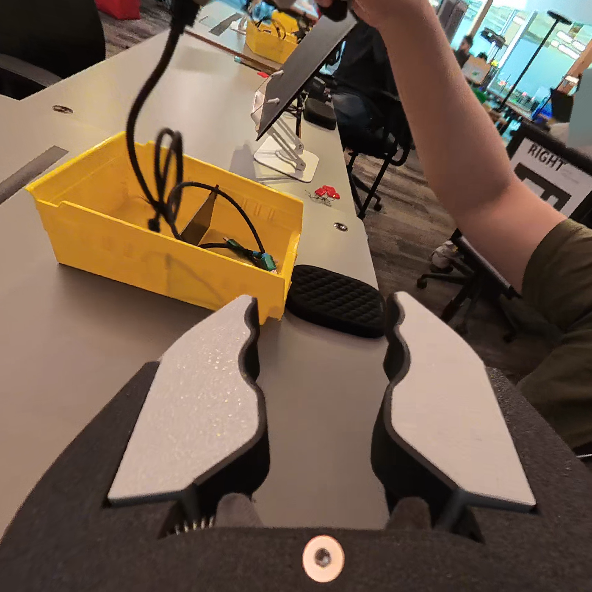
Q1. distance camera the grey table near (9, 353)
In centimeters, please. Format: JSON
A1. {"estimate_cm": 35.9}

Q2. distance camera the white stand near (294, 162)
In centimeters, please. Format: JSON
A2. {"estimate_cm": 99.1}

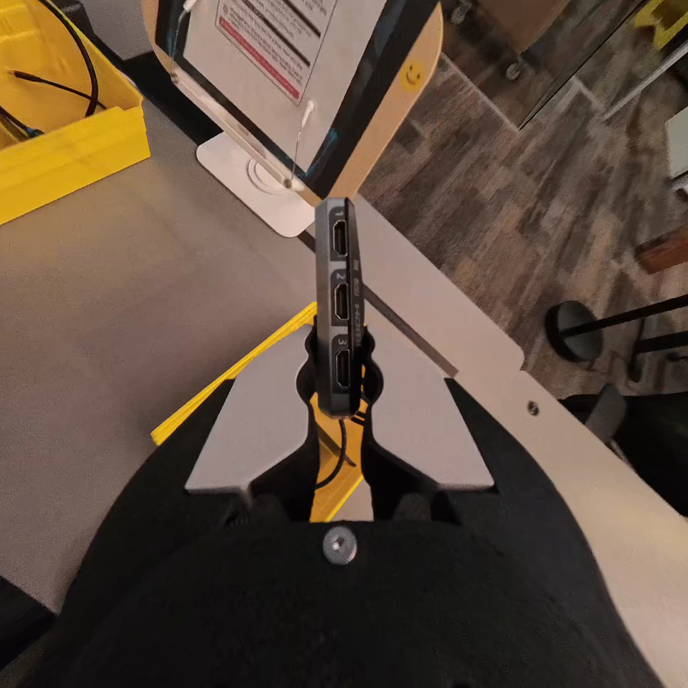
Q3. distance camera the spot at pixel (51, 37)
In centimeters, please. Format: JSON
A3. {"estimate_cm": 42.0}

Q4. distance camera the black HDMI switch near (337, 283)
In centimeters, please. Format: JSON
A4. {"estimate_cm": 11.9}

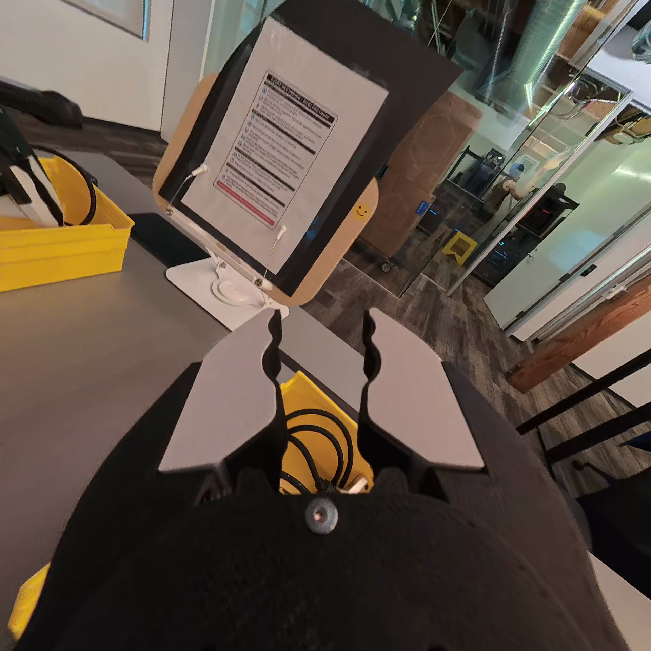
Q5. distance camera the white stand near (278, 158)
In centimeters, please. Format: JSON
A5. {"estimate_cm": 40.4}

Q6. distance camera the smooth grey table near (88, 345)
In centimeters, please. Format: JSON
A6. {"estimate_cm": 37.4}

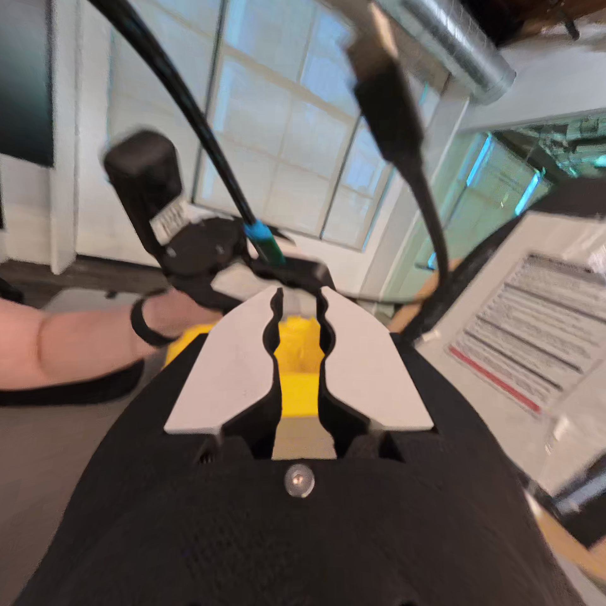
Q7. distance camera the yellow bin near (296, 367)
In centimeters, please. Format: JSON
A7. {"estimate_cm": 57.2}

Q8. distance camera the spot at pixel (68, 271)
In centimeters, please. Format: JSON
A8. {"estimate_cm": 209.6}

